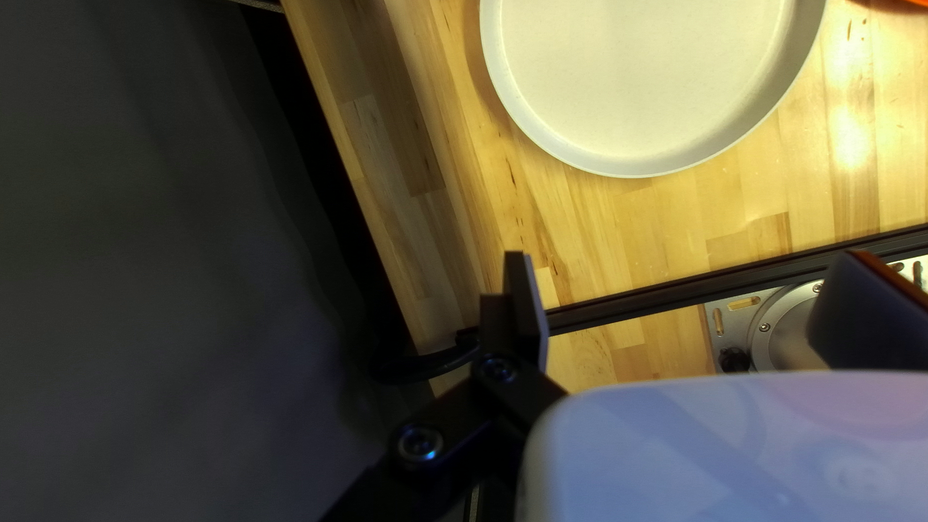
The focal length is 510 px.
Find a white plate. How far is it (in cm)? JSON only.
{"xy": [638, 78], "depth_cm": 41.6}
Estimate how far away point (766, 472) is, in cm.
6.5
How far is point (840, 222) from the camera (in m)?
0.443
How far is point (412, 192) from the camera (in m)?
0.471
